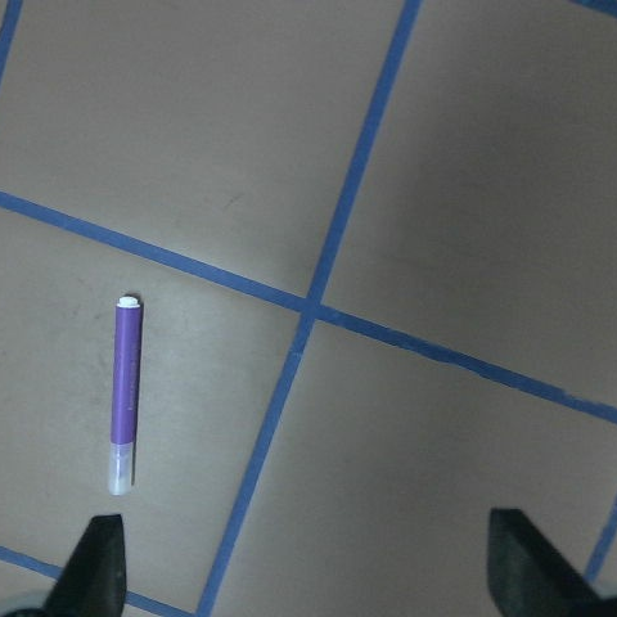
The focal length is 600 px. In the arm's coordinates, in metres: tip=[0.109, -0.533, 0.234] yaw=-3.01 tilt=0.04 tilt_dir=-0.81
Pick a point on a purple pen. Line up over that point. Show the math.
Purple pen: pixel (129, 309)
Going straight down, the gripper lands at: (287, 368)
Gap right in the picture: about -0.102 m
Gap up in the picture: about 0.043 m
Picture right, in the arm's axes = (cos(yaw), sin(yaw)) = (cos(-3.01), sin(-3.01)) = (-0.991, -0.131)
Picture up, in the arm's axes = (-sin(yaw), cos(yaw)) = (0.131, -0.991)
Move = gap right * picture right + gap up * picture up = -0.102 * (-0.991, -0.131) + 0.043 * (0.131, -0.991) = (0.107, -0.029) m
New position = tip + move = (0.109, -0.533) + (0.107, -0.029) = (0.216, -0.562) m
Length of the move = sqrt(0.107^2 + (-0.029)^2) = 0.111 m
Lined up before moving (within 0.02 m)? 0.111 >= 0.02, so no
